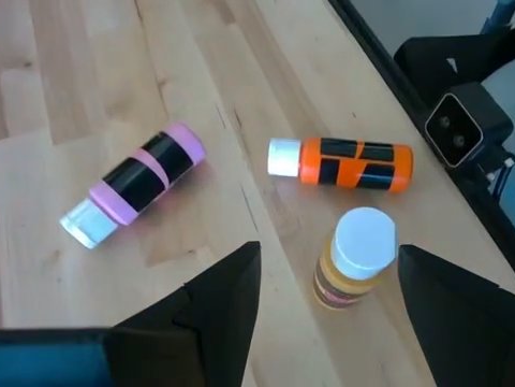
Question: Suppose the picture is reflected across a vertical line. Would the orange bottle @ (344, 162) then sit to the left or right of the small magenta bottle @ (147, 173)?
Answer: Left

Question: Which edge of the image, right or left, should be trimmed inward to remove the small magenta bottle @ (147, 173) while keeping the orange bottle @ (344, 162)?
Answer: Left

